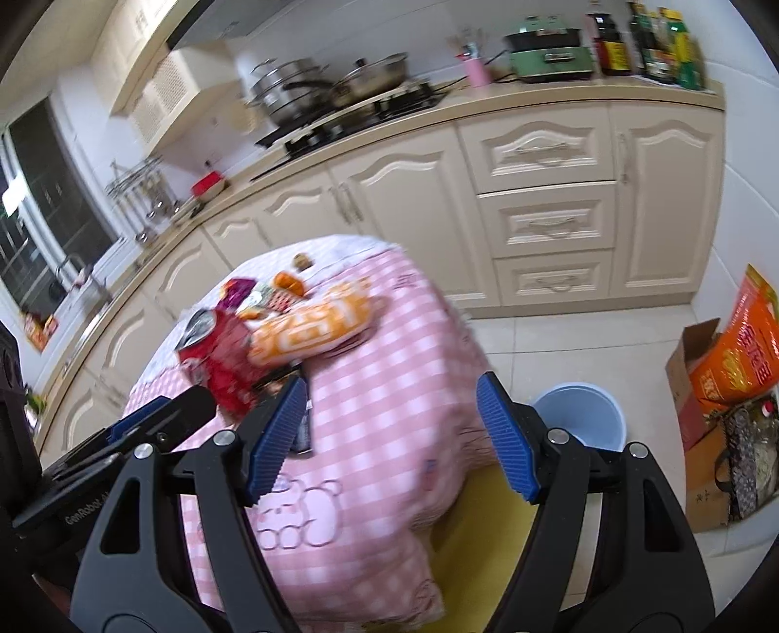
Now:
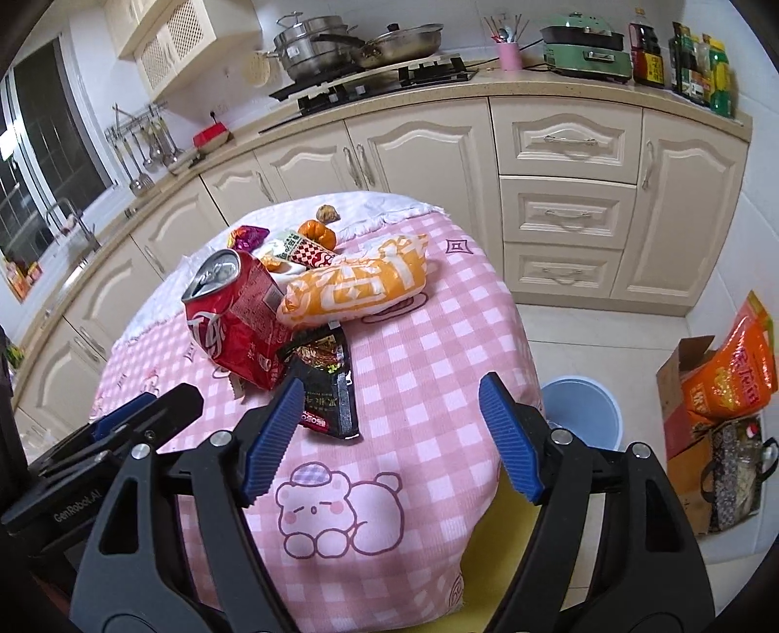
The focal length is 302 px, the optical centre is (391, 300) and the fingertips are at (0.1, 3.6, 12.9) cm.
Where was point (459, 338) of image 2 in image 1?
[396, 365]
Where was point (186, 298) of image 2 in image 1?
[178, 348]
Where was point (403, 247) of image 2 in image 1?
[345, 291]
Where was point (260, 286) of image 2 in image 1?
[238, 335]
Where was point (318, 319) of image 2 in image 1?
[281, 358]
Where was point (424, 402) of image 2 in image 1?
[363, 422]
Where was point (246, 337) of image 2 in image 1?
[229, 377]
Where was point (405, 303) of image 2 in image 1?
[355, 338]
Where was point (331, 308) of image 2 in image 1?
[288, 349]
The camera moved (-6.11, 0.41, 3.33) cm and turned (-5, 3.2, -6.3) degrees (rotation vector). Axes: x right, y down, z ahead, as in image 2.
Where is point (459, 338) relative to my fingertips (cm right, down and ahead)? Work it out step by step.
Match in image 1: (396, 365)
Lens distortion: small
Corrected for the turn = (396, 365) rotated by (5, -3.2, 6.3) degrees = (374, 337)
Shift in x = 374 - 459 = -85 px
Pixels from centre = 374 - 391 = -17 px
Depth = (focal length * move right - pixels from centre * move ahead) / shift = (302 * (-6.11) - (-17) * 3.33) / (-85) = (-1845.22 - (-56.61)) / (-85) = -1788.61 / (-85) = 21.0 cm
Right of the camera: about 4.8 cm
Down from the camera: about 2.8 cm
Offset = (right, down, depth) - fingertips = (4.8, 2.8, 21.0) - (0.1, 3.6, 12.9) = (4.7, -0.8, 8.1) cm
Between the fingers? no
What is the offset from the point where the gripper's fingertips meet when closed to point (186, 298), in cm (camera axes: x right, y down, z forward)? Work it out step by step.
Match in image 1: (178, 348)
Lens distortion: too large to triangulate
Estimated depth: about 17.1 cm
Right of the camera: about -14.1 cm
Down from the camera: about -0.1 cm
Offset = (right, down, depth) - fingertips = (-14.1, -0.1, 17.1) - (0.1, 3.6, 12.9) = (-14.2, -3.7, 4.2) cm
Between the fingers? no
